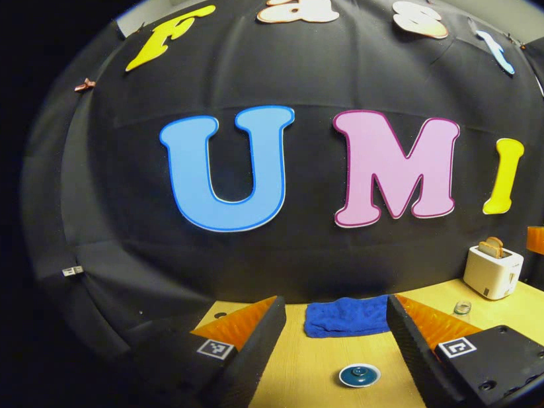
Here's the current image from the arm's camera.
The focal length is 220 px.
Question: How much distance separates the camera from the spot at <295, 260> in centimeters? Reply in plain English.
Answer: About 53.6cm.

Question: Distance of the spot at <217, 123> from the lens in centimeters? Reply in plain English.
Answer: It's roughly 43.9cm from the lens.

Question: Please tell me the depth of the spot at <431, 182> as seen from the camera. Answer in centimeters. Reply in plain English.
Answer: Estimated at 40.8cm.

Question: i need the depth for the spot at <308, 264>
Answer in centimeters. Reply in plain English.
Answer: 53.6cm or so.

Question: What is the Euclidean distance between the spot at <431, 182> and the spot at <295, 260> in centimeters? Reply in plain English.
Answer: roughly 42.9cm

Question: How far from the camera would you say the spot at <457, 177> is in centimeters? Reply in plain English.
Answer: That's 38.7cm.

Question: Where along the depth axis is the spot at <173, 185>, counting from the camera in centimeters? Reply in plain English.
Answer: Maybe 47.2cm.

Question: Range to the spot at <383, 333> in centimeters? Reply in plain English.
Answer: 40.1cm, roughly.

